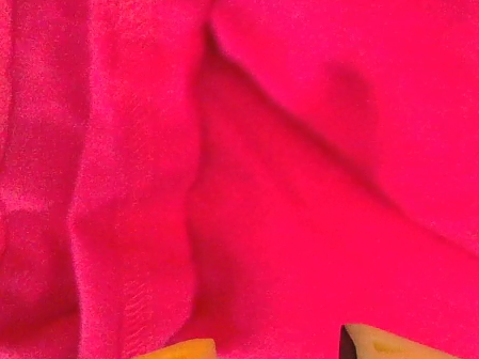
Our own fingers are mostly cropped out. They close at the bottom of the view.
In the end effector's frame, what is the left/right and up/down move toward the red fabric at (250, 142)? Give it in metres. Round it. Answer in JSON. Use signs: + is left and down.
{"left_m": 0.01, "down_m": -0.03}
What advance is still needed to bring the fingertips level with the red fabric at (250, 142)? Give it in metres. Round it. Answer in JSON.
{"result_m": 0.06}
